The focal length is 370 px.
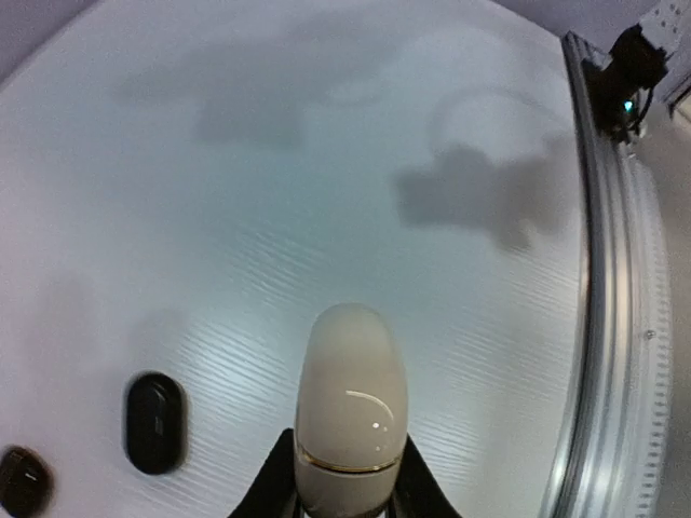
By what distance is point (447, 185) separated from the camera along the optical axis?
32.2 centimetres

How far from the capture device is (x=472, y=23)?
18.43 inches

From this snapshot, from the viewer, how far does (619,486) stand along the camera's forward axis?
231 mm

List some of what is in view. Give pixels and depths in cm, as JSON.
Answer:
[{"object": "white charging case", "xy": [351, 416], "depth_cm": 5.9}, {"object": "black case", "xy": [156, 423], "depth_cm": 18.9}]

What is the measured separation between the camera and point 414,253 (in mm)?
289

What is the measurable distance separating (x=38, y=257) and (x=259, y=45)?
1.020 feet

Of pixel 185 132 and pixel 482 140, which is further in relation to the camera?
pixel 482 140

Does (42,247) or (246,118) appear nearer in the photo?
(42,247)

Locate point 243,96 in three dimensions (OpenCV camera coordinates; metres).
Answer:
(-0.095, -0.151, 0.324)

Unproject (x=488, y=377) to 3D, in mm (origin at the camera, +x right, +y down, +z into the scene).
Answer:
(113, 96, 258)

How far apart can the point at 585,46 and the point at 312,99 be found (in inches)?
24.53

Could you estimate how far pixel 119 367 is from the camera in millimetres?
215

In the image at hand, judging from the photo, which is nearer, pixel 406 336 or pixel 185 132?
pixel 406 336

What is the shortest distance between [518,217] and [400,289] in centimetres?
14.8

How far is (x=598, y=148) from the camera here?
0.404 metres

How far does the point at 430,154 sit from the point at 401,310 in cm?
15.5

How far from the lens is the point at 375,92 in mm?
356

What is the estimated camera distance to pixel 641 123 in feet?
1.553
